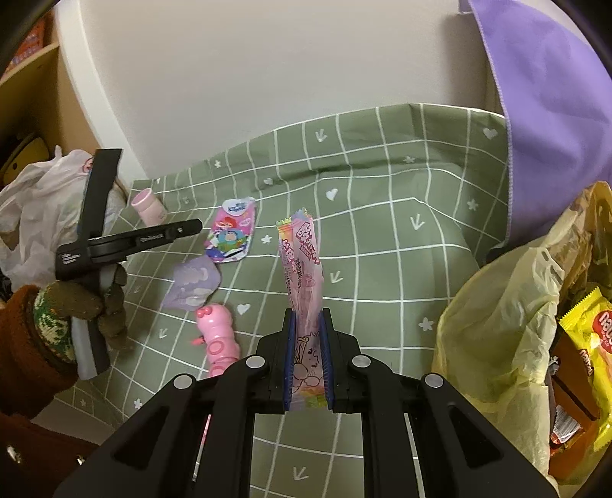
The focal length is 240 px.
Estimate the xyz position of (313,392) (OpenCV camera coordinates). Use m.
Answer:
(0.003, 0.062, 0.097)

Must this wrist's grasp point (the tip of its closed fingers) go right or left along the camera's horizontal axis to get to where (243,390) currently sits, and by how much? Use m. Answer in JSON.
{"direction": "left", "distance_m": 0.020}

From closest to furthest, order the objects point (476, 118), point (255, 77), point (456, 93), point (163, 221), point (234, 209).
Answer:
1. point (476, 118)
2. point (456, 93)
3. point (255, 77)
4. point (234, 209)
5. point (163, 221)

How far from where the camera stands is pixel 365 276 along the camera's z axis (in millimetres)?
237

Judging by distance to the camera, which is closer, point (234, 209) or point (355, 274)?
point (355, 274)

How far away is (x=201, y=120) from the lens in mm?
299

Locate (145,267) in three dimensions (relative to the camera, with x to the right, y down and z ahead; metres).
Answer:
(-0.260, 0.017, 0.321)

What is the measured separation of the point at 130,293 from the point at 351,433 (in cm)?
35.0

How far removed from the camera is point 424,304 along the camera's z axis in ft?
0.653

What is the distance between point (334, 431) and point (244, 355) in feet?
0.365

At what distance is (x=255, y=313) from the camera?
23.9cm

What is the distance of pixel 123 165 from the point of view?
35.3 centimetres

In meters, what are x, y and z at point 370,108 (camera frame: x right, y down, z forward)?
(0.067, -0.153, 0.204)

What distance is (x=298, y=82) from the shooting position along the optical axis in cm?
23.6

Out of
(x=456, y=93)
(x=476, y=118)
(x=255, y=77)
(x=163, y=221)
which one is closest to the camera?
(x=476, y=118)

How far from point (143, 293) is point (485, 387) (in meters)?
0.396

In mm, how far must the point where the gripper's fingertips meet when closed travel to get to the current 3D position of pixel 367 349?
93

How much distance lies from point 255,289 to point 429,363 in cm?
19.2

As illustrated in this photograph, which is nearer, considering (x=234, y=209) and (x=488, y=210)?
(x=488, y=210)

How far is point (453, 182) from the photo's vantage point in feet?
0.723

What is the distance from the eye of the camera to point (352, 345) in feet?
0.292

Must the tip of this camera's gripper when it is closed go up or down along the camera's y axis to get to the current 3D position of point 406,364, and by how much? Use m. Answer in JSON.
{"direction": "down", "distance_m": 0.053}

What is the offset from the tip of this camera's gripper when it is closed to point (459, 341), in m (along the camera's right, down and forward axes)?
(0.108, 0.024, 0.007)

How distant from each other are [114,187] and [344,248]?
1.504 feet

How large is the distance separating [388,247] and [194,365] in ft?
0.763

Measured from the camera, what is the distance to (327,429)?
0.504 feet
